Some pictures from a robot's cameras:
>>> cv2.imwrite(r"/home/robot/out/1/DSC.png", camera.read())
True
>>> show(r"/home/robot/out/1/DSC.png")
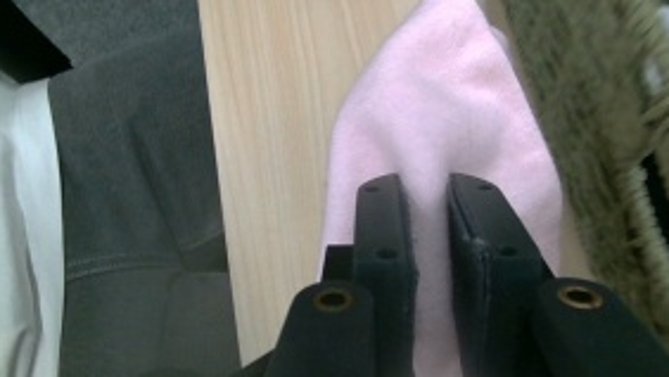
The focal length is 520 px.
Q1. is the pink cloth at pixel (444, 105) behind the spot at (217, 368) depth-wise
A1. No.

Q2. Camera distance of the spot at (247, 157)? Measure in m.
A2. The spot at (247, 157) sits about 0.268m away.

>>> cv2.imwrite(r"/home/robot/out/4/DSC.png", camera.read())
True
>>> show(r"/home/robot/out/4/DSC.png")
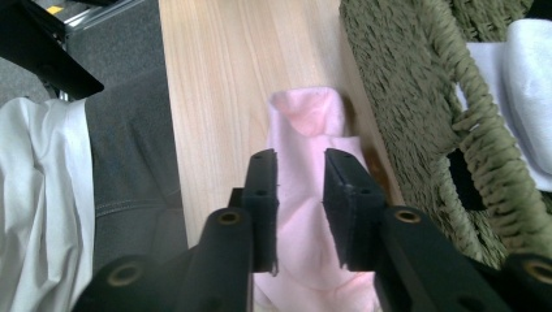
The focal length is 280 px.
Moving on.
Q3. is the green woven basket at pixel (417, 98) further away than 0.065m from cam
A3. Yes.

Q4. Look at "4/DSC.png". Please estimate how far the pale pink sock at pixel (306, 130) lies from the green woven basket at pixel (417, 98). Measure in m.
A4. 0.096m or so.

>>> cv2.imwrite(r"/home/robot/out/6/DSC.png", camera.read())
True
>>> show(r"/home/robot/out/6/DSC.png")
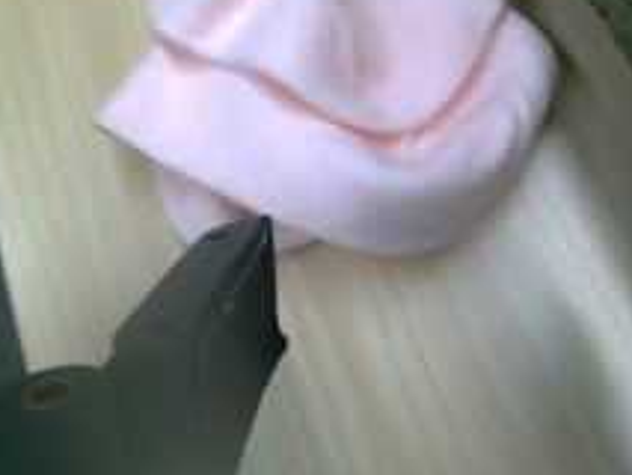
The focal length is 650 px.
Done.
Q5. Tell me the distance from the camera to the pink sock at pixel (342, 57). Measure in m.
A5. The depth is 0.150m.

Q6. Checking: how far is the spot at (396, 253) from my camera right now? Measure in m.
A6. Roughly 0.148m.

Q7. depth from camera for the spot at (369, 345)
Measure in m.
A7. I'd say 0.146m.

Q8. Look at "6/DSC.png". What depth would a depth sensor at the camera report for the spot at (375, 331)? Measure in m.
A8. Somewhere near 0.146m.

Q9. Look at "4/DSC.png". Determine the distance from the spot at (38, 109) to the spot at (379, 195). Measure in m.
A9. About 0.459m.

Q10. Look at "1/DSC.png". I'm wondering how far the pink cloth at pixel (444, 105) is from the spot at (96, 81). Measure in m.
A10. About 0.342m.

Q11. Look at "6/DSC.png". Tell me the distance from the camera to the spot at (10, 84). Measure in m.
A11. 0.187m from the camera.

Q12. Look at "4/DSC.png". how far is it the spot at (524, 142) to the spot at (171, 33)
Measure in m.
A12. 0.286m

